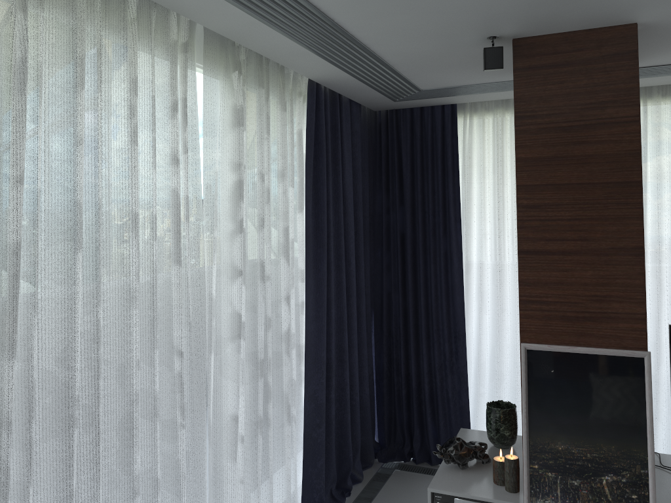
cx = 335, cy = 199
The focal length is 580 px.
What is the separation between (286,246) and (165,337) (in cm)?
94

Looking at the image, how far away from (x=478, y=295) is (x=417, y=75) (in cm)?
170

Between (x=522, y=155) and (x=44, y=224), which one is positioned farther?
(x=522, y=155)

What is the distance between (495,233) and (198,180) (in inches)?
93.6

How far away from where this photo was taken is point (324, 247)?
3.41 m

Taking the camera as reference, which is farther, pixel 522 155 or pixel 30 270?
pixel 522 155

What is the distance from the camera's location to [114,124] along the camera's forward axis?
6.47 ft

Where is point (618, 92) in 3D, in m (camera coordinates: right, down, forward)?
(1.18, -0.45, 2.41)

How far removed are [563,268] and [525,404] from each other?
2.00 ft

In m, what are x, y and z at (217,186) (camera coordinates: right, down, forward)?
(-0.52, -0.06, 2.58)

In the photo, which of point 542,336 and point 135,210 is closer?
point 135,210

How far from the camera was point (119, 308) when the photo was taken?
196 cm

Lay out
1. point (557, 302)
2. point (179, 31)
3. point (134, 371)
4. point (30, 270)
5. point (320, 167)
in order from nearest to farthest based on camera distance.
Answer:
point (30, 270) → point (134, 371) → point (179, 31) → point (557, 302) → point (320, 167)

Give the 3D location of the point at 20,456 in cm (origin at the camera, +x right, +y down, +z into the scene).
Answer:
(-87, 71, 161)

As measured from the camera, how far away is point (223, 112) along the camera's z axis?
8.54 ft

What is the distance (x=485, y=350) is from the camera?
409 centimetres

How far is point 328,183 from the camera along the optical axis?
3.55 meters

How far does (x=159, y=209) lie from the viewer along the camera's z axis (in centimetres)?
218

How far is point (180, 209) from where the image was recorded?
220 cm

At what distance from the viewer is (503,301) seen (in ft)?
13.2

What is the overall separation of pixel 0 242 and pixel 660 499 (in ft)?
9.20

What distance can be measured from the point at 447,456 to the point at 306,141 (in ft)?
5.91

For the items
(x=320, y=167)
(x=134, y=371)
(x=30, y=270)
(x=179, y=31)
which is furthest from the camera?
(x=320, y=167)
